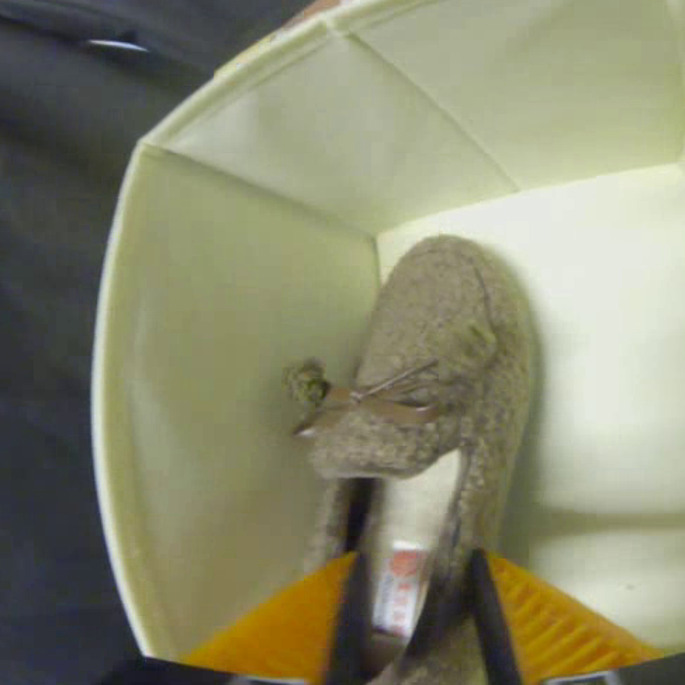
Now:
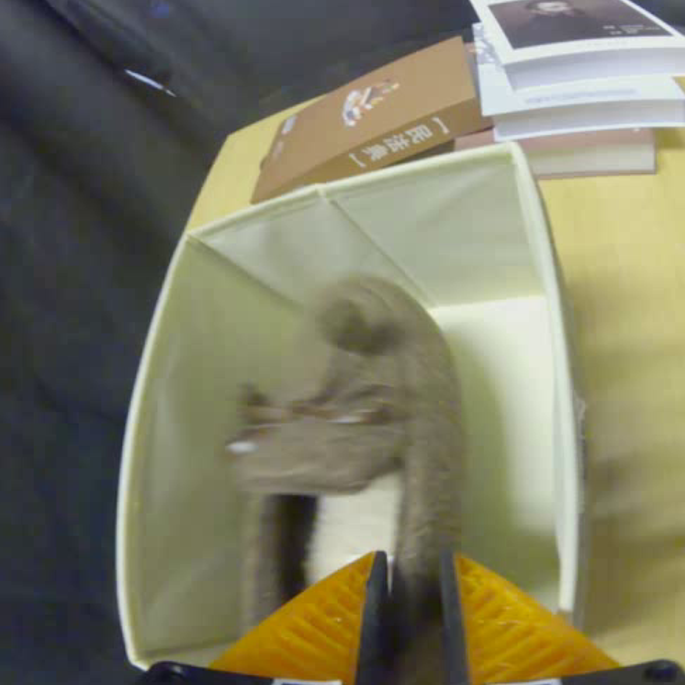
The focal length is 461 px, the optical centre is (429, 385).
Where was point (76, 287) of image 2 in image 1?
[76, 260]
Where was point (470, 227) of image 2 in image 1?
[577, 58]
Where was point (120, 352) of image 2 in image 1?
hidden
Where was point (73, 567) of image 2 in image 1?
hidden
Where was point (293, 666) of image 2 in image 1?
on the gripper
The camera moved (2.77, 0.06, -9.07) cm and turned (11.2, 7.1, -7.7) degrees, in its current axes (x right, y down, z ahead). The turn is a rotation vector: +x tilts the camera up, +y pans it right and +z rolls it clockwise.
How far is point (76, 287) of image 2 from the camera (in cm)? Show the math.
Same point in image 1: (76, 260)
Lens distortion: too large to triangulate
Depth ≈ 50.8 cm
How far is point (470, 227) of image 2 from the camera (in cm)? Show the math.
Same point in image 1: (577, 58)
Lens distortion: too large to triangulate
Depth ≈ 23.0 cm
